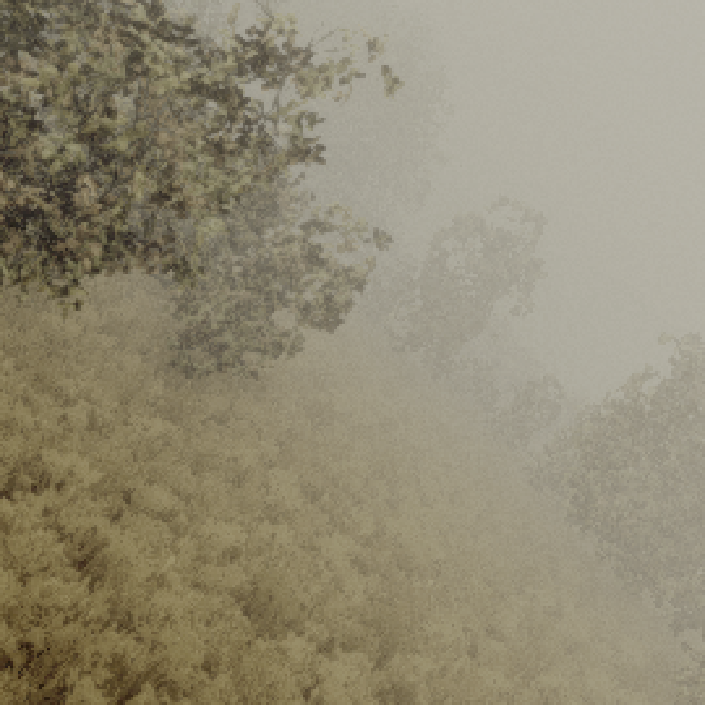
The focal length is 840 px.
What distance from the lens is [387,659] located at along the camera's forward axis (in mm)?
10046

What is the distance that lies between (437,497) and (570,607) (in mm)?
3316

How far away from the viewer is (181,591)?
857 centimetres

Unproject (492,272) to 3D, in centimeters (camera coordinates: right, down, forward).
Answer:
(494, -278, 2853)

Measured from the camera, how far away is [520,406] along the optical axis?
29.5 metres

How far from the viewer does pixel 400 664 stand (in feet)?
32.3

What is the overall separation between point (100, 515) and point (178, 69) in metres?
4.46

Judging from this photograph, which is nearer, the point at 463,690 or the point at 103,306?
the point at 463,690

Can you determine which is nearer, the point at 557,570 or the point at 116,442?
the point at 116,442

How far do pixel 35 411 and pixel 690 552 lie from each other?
15.7 m

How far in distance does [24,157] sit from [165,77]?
1.46 m

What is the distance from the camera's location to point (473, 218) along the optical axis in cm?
3018

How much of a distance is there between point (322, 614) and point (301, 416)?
6.41 metres

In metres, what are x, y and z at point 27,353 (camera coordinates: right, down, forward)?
(-4.11, 0.00, 11.13)

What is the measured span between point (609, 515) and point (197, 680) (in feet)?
44.7

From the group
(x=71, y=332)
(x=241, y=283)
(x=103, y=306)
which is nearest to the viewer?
(x=71, y=332)

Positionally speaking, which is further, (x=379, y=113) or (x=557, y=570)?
(x=379, y=113)

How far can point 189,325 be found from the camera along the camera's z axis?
1354 centimetres

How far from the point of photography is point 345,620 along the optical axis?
9.67 m

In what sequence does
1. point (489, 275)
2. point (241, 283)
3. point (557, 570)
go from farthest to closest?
point (489, 275) > point (557, 570) > point (241, 283)

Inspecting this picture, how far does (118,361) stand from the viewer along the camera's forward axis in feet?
43.4

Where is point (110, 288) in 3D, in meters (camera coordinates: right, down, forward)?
(-4.18, -1.15, 15.10)
